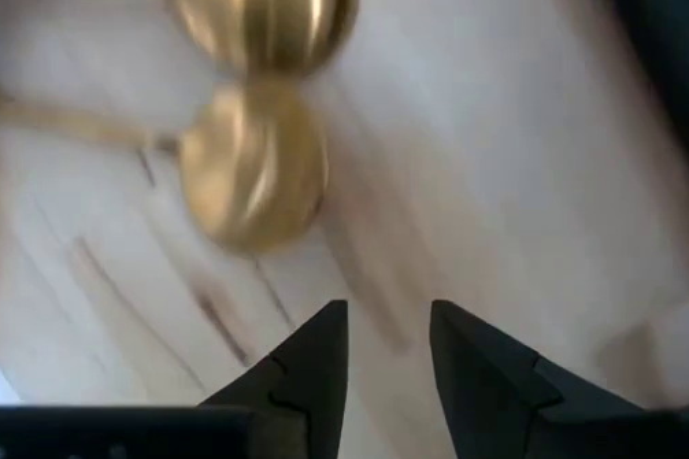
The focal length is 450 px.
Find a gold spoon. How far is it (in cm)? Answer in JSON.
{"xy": [266, 33], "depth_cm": 12.2}
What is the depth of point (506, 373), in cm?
6.9
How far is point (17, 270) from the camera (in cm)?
14.9
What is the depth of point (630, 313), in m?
0.130
